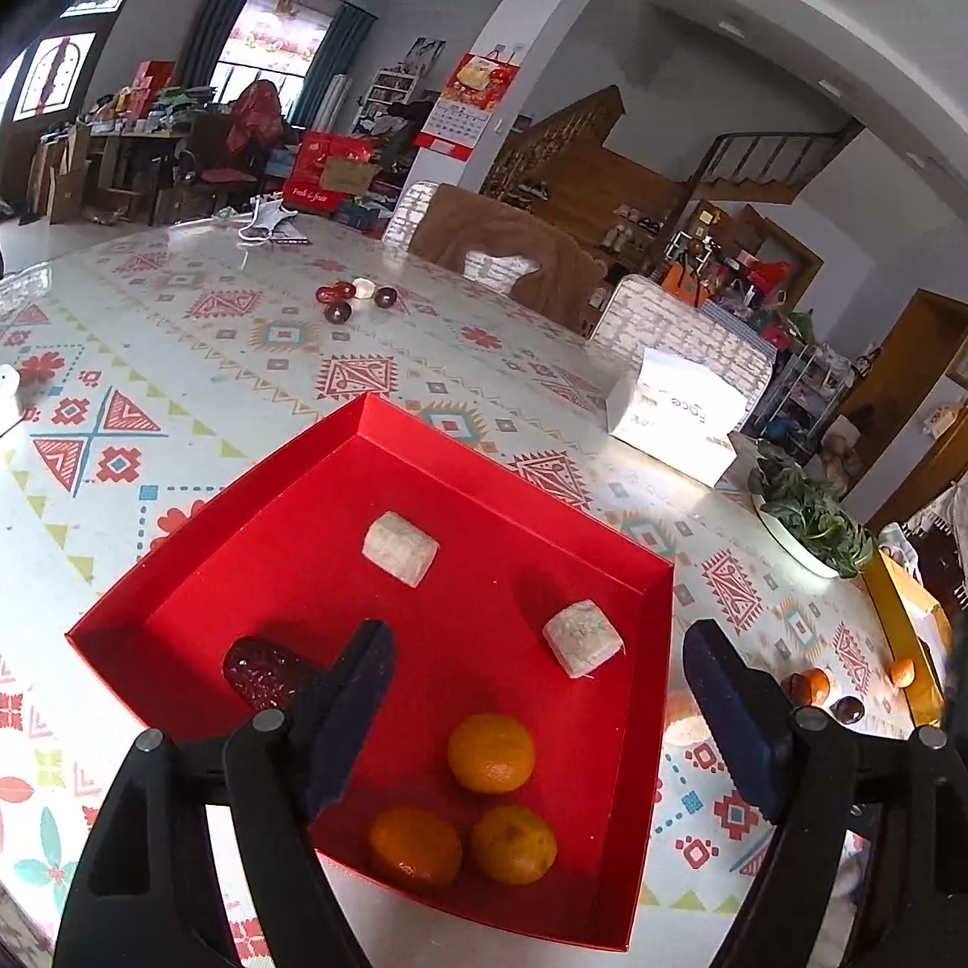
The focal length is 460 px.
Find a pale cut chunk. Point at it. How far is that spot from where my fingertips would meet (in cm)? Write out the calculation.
Where the fingertips would meet: pixel (540, 621), depth: about 13.1 cm
Pale cut chunk: pixel (399, 549), depth: about 21.5 cm
Forward = object depth - fingertip depth = 21.5 - 13.1 = 8.4 cm
Right of the fingertips: about -6.8 cm
Down from the fingertips: about -1.2 cm
Total distance = sqrt(forward^2 + right^2 + down^2) = sqrt(8.4^2 + (-6.8)^2 + (-1.2)^2) = 10.9 cm
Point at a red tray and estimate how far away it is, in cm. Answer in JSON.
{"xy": [271, 563], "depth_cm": 19.8}
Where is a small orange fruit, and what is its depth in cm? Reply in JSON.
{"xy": [415, 848], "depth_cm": 11.5}
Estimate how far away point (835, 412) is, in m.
3.454
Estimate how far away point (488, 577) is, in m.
0.260
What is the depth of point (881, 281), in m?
3.304
